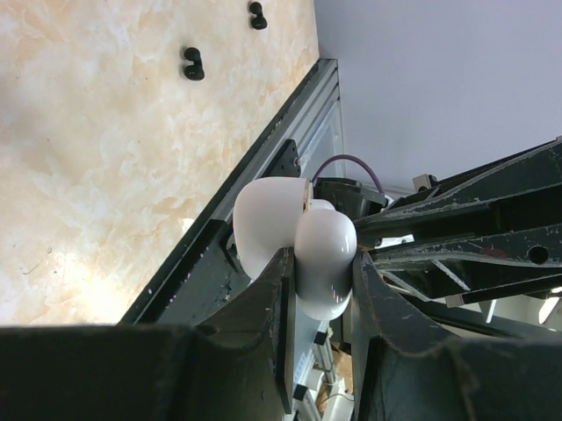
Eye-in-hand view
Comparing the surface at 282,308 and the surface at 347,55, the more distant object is the surface at 347,55.
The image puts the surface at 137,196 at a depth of 31.4 cm.
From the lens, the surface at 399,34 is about 58.2 cm away.
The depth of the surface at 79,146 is 26.1 cm.
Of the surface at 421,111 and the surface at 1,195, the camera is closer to the surface at 1,195.
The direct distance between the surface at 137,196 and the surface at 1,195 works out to 9.7 cm.
